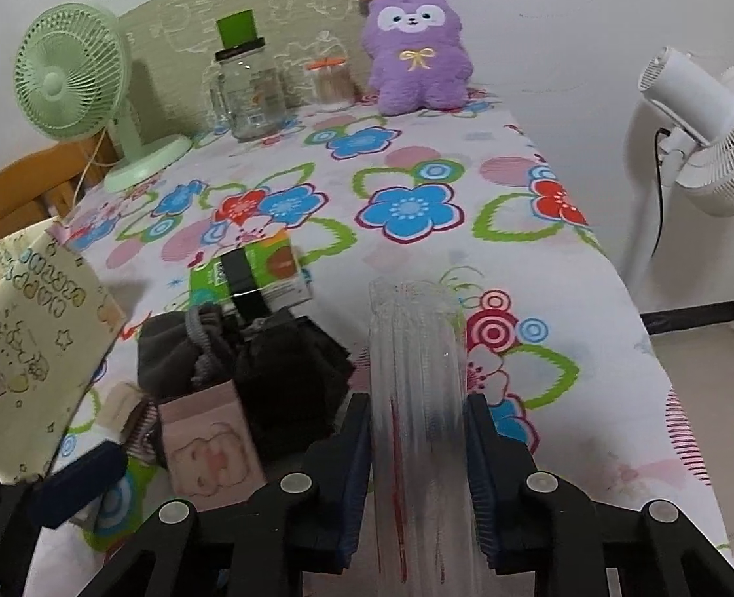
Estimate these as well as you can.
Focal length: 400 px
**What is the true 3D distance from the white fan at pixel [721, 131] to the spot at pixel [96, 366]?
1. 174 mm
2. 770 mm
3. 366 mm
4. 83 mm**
2

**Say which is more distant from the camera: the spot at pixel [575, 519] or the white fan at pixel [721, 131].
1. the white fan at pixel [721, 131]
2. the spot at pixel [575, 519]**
1

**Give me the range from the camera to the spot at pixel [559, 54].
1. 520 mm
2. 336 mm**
1

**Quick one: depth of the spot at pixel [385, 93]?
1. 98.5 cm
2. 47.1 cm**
2

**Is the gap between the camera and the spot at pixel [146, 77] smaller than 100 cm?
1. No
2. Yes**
2

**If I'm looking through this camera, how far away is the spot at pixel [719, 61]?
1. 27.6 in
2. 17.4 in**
2

